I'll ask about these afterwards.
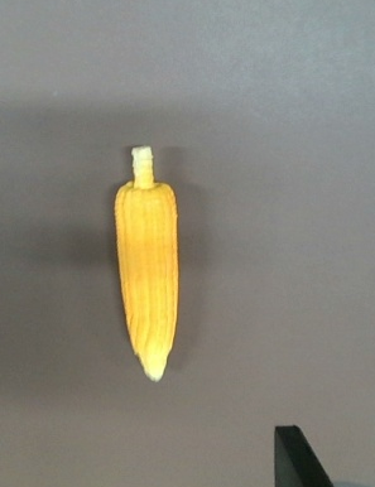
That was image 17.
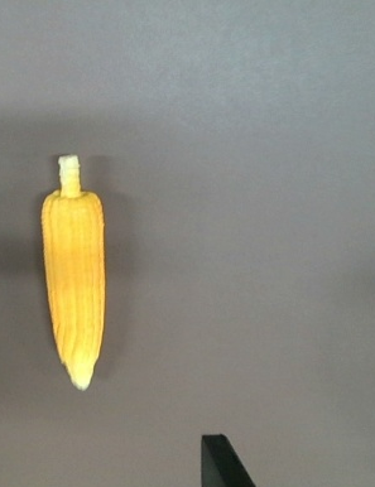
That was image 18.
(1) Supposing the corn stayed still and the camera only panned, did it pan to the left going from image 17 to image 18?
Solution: no
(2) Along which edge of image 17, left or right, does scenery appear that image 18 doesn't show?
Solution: left
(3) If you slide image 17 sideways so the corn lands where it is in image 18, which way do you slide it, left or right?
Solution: left
